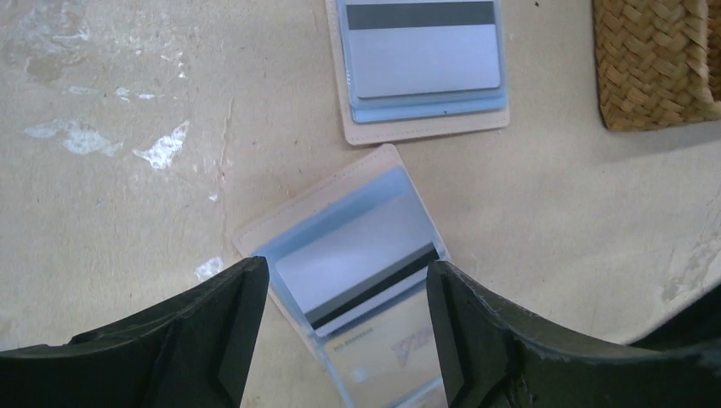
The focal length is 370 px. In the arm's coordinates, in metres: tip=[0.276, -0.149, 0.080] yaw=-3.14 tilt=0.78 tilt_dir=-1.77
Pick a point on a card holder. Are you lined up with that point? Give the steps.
Card holder: pixel (349, 241)
Going straight down, the gripper lands at: (331, 241)
Offset right in the picture ≈ 0.010 m
Offset up in the picture ≈ -0.001 m
Picture right, in the arm's axes = (cos(yaw), sin(yaw)) = (cos(-3.14), sin(-3.14)) = (-1.000, -0.002)
Picture up, in the arm's axes = (-sin(yaw), cos(yaw)) = (0.002, -1.000)
Move = offset right × picture right + offset up × picture up = 0.010 × (-1.000, -0.002) + (-0.001) × (0.002, -1.000) = (-0.010, 0.001) m
New position = tip + move = (0.276, -0.149) + (-0.010, 0.001) = (0.266, -0.148) m
Distance to move = √((-0.010)² + 0.001²) = 0.010 m
Lined up (within 0.02 m)? 0.010 < 0.02, so yes
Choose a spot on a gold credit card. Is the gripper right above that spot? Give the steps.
Gold credit card: pixel (382, 354)
Going straight down, the gripper lands at: (331, 241)
Offset right in the picture ≈ 0.032 m
Offset up in the picture ≈ -0.072 m
Picture right, in the arm's axes = (cos(yaw), sin(yaw)) = (cos(-3.14), sin(-3.14)) = (-1.000, -0.002)
Picture up, in the arm's axes = (-sin(yaw), cos(yaw)) = (0.002, -1.000)
Move = offset right × picture right + offset up × picture up = 0.032 × (-1.000, -0.002) + (-0.072) × (0.002, -1.000) = (-0.032, 0.072) m
New position = tip + move = (0.276, -0.149) + (-0.032, 0.072) = (0.244, -0.077) m
Distance to move = √((-0.032)² + 0.072²) = 0.079 m
Lined up (within 0.02 m)? 0.079 ≥ 0.02, so no
